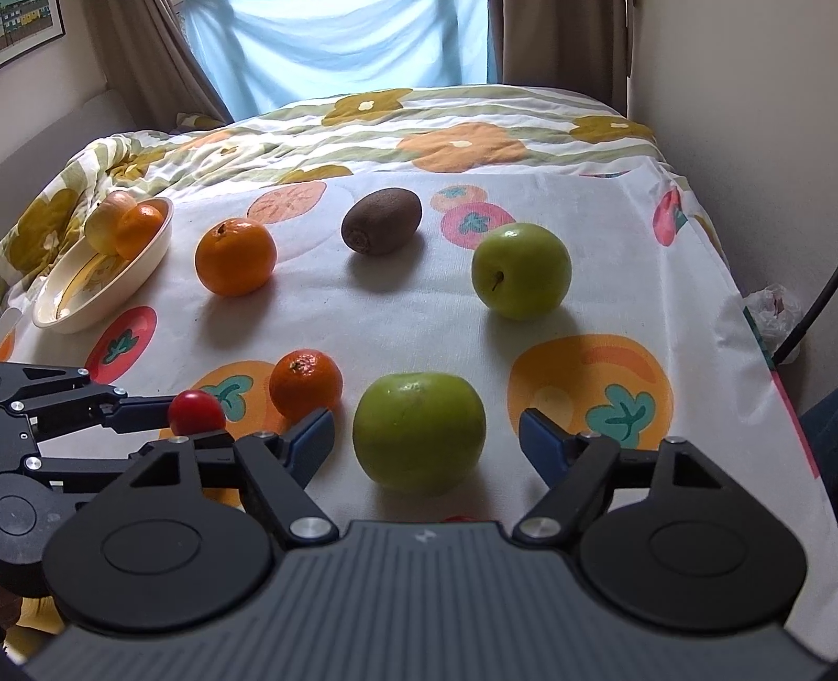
[request] If this image were projected onto a see-through screen, is the fruit-print cloth @ (650, 348) on the left or right for viewers on the projector's side?
(1) left
(2) right
[reply] (2) right
[request] Were the wrist camera rolled upside down about its lens axis, would the kiwi show up to the left or right of the green apple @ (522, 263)?
(1) right
(2) left
[reply] (1) right
[request] If this scene were split into depth-ordered layers for compositing, would the layer for the small red tomato @ (196, 412) sit above the layer for the kiwi?
(1) no
(2) yes
[reply] (2) yes
[request] Starting at the kiwi in the picture, which horizontal direction leads away from the green apple, right or left?
(1) left
(2) right
[reply] (1) left
[request] To get the kiwi sharp after focusing on the small red tomato @ (196, 412), would the focus have to move farther out?
(1) yes
(2) no
[reply] (1) yes
